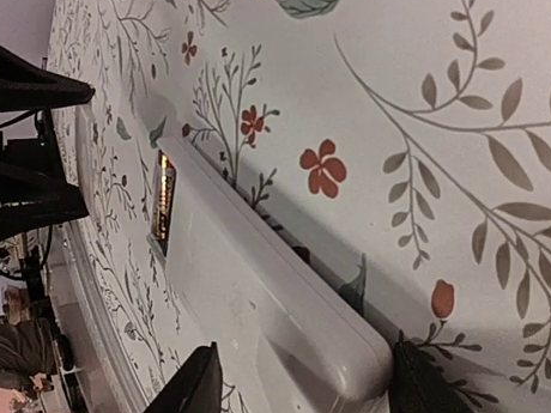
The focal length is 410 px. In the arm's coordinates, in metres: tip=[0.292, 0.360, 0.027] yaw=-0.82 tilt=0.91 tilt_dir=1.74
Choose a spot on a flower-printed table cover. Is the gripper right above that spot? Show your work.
Flower-printed table cover: at (421, 60)
Where the gripper would land: (303, 364)
Offset right in the picture ≈ 0.024 m
Offset up in the picture ≈ 0.073 m
Picture right, in the arm's axes = (cos(yaw), sin(yaw)) = (cos(-0.82), sin(-0.82)) = (0.682, -0.731)
Picture up, in the arm's axes = (-sin(yaw), cos(yaw)) = (0.731, 0.682)
Move = offset right * picture right + offset up * picture up = 0.024 * (0.682, -0.731) + 0.073 * (0.731, 0.682) = (0.070, 0.032) m
Target = tip + move = (0.292, 0.360) + (0.070, 0.032) = (0.362, 0.392) m
Distance to move = sqrt(0.070^2 + 0.032^2) = 0.077 m
Lined up (within 0.02 m)? 0.077 >= 0.02, so no
